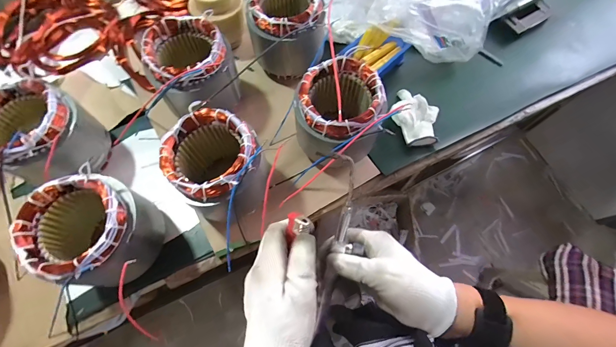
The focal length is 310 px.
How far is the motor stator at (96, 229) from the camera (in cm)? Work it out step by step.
Endpoints: (9, 229), (165, 229)
Physical span ≈ 24.5 cm
Span in the image = 165 - 9 = 156 px
Distance from the camera = focal length * physical span / span in the image = 310 * 24.5 / 156 = 48.7 cm
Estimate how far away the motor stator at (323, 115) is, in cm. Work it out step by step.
Endpoints: (354, 59), (354, 162)
Physical span ≈ 18.5 cm
Span in the image = 162 - 59 = 103 px
Distance from the camera = focal length * physical span / span in the image = 310 * 18.5 / 103 = 55.7 cm
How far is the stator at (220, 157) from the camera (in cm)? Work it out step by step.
Endpoints: (213, 107), (214, 221)
Physical span ≈ 19.4 cm
Span in the image = sqrt((214 - 213)^2 + (221 - 107)^2) = 114 px
Distance from the camera = focal length * physical span / span in the image = 310 * 19.4 / 114 = 52.8 cm
